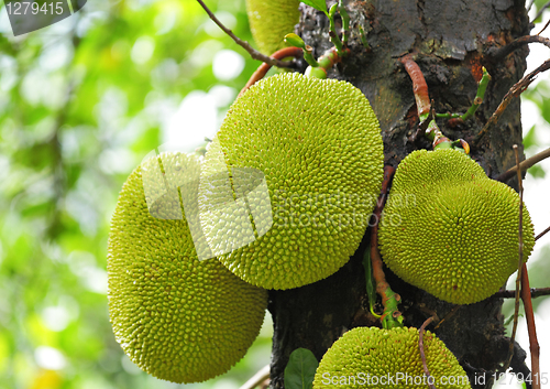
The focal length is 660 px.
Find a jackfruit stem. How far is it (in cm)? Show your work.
Pixel: (376, 263)
Endpoints: (384, 168), (388, 328)
Size in pixels = √((388 - 384)² + (328 - 168)²) = 160 px
Real size ≈ 23.6 cm
Depth = focal length × real size / size in pixels = 660 × 23.6 / 160 = 97.4 cm
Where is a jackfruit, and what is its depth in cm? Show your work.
Pixel: (173, 281)
Endpoints: (140, 166), (201, 380)
Size in pixels = √((201 - 140)² + (380 - 166)²) = 223 px
Real size ≈ 37.0 cm
Depth = focal length × real size / size in pixels = 660 × 37.0 / 223 = 109.5 cm
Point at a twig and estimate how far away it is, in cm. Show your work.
Pixel: (520, 257)
Endpoints: (507, 369), (516, 144)
Size in pixels = √((516 - 507)² + (369 - 144)²) = 225 px
Real size ≈ 30.0 cm
Depth = focal length × real size / size in pixels = 660 × 30.0 / 225 = 88.0 cm
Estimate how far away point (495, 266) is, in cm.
91.1
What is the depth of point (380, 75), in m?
1.14
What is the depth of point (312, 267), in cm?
95.6
